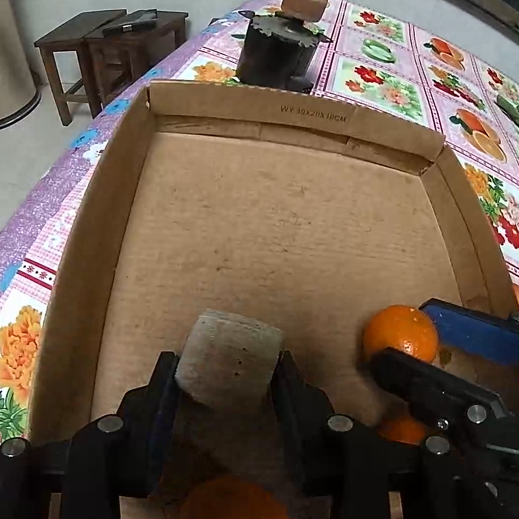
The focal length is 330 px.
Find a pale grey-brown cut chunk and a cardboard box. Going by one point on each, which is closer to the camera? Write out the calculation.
Pale grey-brown cut chunk: at (230, 364), depth ~ 10.1 cm
Cardboard box: at (295, 110), depth ~ 18.1 cm
Compare the depths: 10.1 < 18.1
Answer: pale grey-brown cut chunk
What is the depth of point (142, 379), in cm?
12.6
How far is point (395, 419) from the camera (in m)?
0.115
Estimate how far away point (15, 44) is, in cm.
112.2
